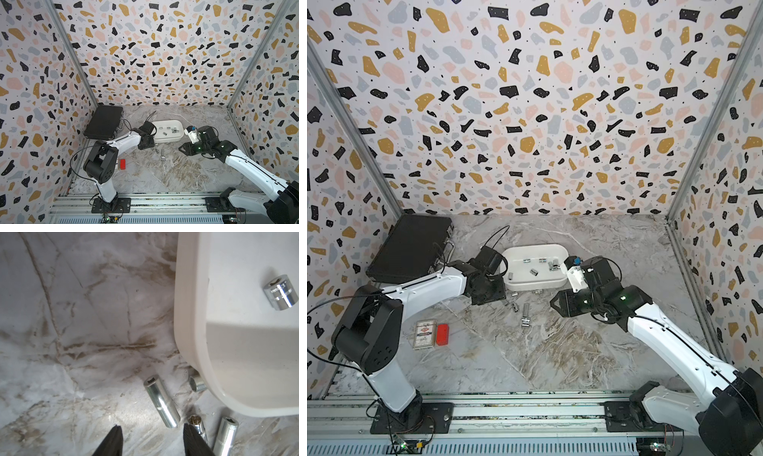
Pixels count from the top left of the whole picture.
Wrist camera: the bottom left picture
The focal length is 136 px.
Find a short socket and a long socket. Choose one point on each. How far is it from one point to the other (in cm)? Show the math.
Short socket: at (198, 385), depth ≈ 12.7 cm
Long socket: at (161, 402), depth ≈ 12.3 cm
Gap across the image ≈ 3.7 cm
Depth gap = 12.7 - 12.3 = 0.4 cm
Total distance = √(gap across the image² + depth gap²) = √(3.7² + 0.4²) = 3.7 cm
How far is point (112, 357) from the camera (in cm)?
12.1
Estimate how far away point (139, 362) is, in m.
0.126
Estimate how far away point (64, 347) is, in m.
0.112
